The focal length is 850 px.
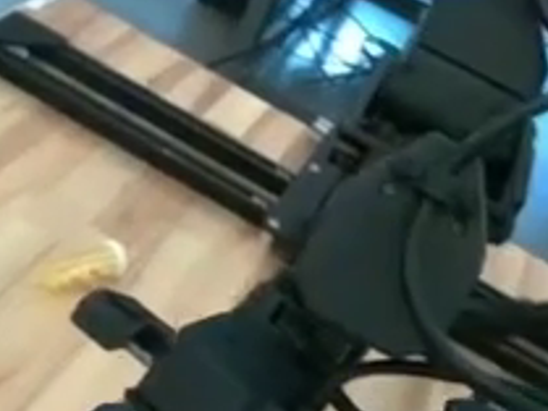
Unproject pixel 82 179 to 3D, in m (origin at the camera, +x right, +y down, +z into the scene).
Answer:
(-0.164, -0.022, 0.719)

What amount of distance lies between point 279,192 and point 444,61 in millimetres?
428

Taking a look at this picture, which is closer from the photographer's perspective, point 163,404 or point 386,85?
point 163,404

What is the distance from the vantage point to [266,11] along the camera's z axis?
2.106 meters

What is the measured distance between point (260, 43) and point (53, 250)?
64.84 inches

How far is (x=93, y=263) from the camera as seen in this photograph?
0.638 metres

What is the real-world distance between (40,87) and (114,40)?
5.71 inches

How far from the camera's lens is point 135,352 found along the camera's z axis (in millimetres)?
384

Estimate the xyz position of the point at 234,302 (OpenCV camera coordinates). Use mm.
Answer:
(-33, 78, 677)

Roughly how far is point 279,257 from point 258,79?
5.342ft

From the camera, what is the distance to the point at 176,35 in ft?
8.556

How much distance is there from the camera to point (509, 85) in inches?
14.85

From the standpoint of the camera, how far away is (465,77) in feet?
1.231

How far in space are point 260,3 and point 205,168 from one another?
4.546 ft

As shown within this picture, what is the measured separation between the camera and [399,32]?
2.861 meters

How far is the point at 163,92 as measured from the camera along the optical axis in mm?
857

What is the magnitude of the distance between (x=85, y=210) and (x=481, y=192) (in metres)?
0.454

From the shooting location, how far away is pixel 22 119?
749 millimetres

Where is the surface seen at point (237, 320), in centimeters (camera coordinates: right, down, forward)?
(-1.6, 4.8, 34.8)
